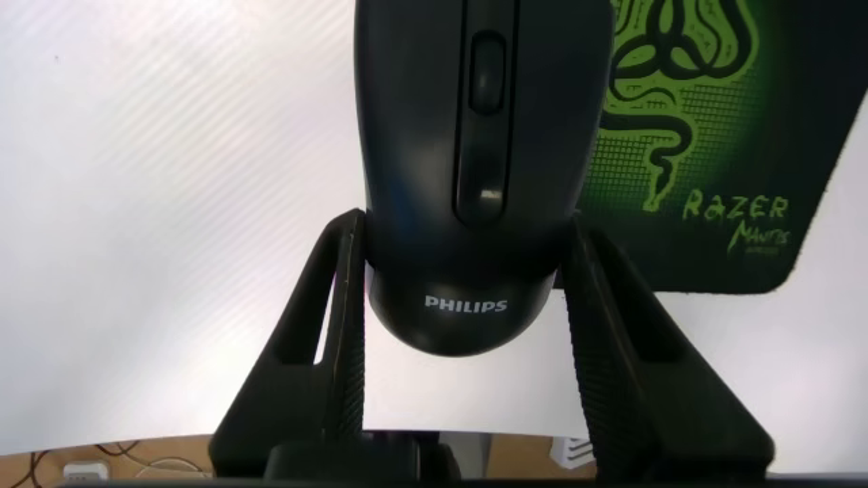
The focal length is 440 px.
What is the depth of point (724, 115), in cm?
25.1
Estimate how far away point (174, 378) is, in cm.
26.5
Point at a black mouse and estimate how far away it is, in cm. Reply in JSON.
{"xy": [483, 69], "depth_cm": 8.9}
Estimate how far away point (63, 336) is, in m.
0.25
